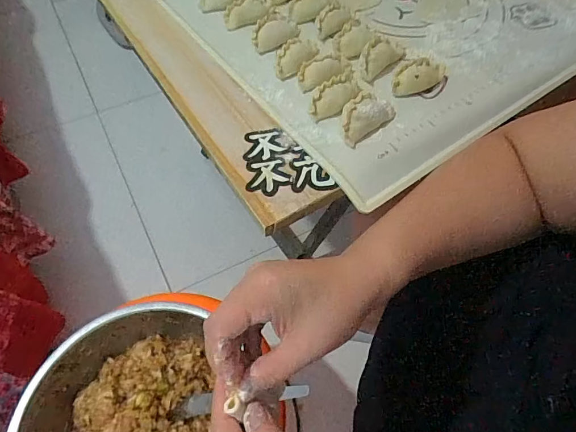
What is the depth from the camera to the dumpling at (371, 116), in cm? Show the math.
Opposite edges: (344, 141), (393, 106)
Real size across the view ≈ 5.3 cm
Size in the image = √((393 − 344)² + (141 − 106)²) = 60 px
Focal length ≈ 410 px
Depth = focal length × real size / size in the image = 410 × 5.3 / 60 = 36.2 cm
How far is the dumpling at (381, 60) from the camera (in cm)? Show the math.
Opposite edges: (362, 78), (404, 48)
Real size across the view ≈ 5.1 cm
Size in the image = √((404 − 362)² + (78 − 48)²) = 52 px
Depth = focal length × real size / size in the image = 410 × 5.1 / 52 = 40.2 cm
